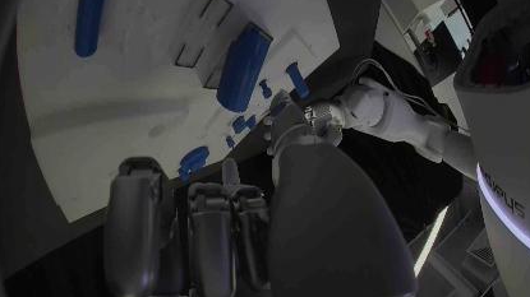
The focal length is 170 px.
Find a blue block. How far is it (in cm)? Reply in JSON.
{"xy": [245, 57], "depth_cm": 12.6}
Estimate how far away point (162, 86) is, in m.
0.129
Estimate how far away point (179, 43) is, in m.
0.103
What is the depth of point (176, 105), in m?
0.160
